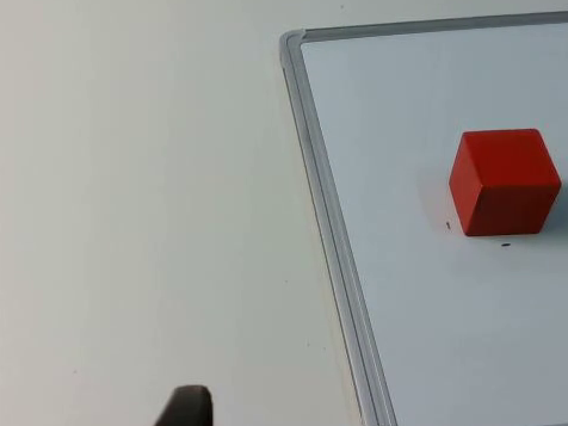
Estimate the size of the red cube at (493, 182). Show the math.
Physical span ≈ 7.1 cm
Opposite edges: (450, 185), (559, 179)
Span in pixels = √((559 - 450)² + (185 - 179)²) = 109 px
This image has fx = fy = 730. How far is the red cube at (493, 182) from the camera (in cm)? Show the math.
Distance = focal length × physical span / span in pixels = 730 × 7.1 / 109 = 47.6 cm
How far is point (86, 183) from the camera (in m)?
0.528
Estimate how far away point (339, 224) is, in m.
0.494
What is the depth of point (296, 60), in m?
0.615
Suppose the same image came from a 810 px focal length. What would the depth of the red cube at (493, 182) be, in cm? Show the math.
Distance = focal length × physical span / span in pixels = 810 × 7.1 / 109 = 52.8 cm
